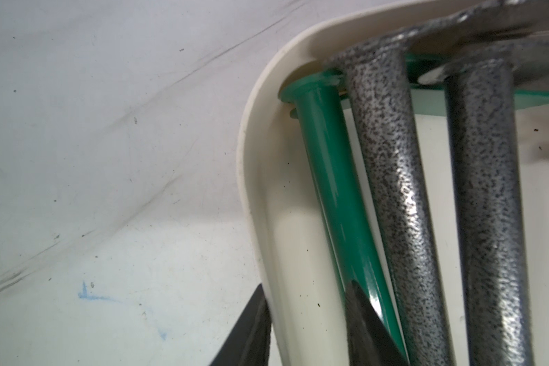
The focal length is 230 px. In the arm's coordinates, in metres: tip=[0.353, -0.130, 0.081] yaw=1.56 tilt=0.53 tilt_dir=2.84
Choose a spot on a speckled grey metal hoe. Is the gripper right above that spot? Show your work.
Speckled grey metal hoe: at (527, 12)
Going straight down, the gripper lands at: (282, 241)
Gap right in the picture: about 0.068 m
Gap up in the picture: about 0.093 m
Picture right, in the arm's axes = (cos(yaw), sin(yaw)) = (cos(1.56), sin(1.56)) = (0.011, 1.000)
Picture up, in the arm's axes = (-sin(yaw), cos(yaw)) = (-1.000, 0.011)
Move = gap right * picture right + gap up * picture up = 0.068 * (0.011, 1.000) + 0.093 * (-1.000, 0.011) = (-0.092, 0.069) m
New position = tip + move = (0.353, -0.130) + (-0.092, 0.069) = (0.261, -0.061) m
Distance to move = sqrt((-0.092)^2 + 0.069^2) = 0.115 m
Lined up (within 0.02 m)? 0.115 >= 0.02, so no
